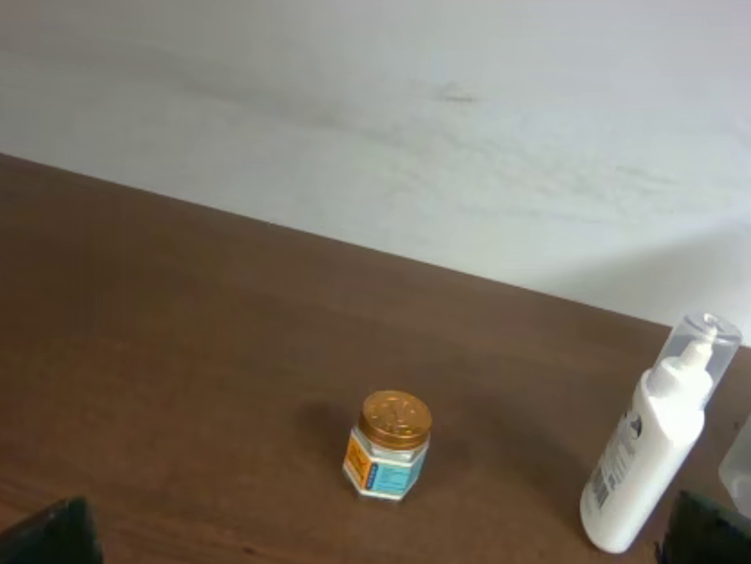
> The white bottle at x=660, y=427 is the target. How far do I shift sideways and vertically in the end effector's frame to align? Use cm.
right 13.1 centimetres, down 9.9 centimetres
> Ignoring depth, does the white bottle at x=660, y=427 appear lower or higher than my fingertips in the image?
higher
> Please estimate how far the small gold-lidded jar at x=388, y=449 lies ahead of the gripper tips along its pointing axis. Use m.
0.172 metres
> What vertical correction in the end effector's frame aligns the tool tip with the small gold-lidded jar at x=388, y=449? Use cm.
down 12.2 centimetres
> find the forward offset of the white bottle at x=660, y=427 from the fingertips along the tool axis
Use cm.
15.9 centimetres
